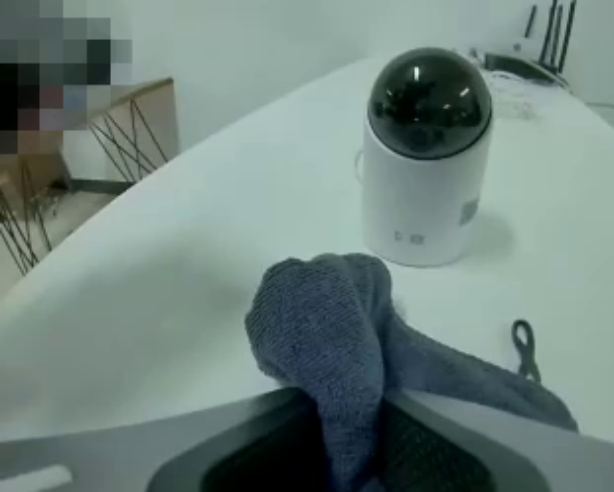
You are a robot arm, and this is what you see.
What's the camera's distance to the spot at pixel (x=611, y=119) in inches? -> Around 22.1 inches
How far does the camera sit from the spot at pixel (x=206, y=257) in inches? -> Around 8.1 inches
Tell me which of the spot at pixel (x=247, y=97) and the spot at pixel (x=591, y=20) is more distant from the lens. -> The spot at pixel (x=247, y=97)
